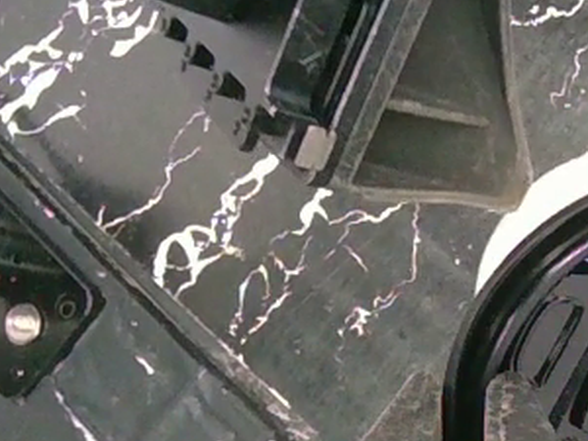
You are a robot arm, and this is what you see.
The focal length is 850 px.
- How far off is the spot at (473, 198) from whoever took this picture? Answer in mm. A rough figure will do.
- approx. 240 millimetres
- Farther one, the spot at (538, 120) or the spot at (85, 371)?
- the spot at (85, 371)
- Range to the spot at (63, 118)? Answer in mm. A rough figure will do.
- approx. 483 millimetres
